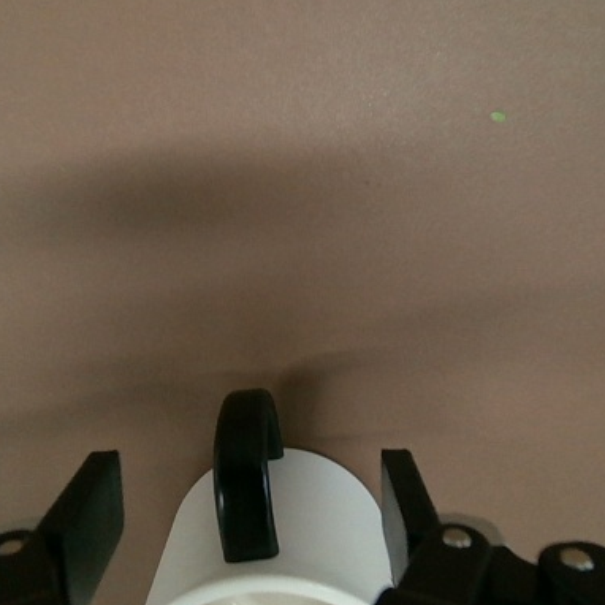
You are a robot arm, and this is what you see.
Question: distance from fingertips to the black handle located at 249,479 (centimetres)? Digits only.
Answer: 1.5

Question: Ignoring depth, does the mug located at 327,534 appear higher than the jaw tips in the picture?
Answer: no

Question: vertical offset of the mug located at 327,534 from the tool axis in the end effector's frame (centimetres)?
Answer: down 3.4

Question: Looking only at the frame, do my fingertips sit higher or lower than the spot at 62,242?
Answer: lower

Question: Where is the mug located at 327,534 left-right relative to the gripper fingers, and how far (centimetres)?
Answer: right 2.3

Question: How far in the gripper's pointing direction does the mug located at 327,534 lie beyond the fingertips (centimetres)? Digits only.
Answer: 2.6

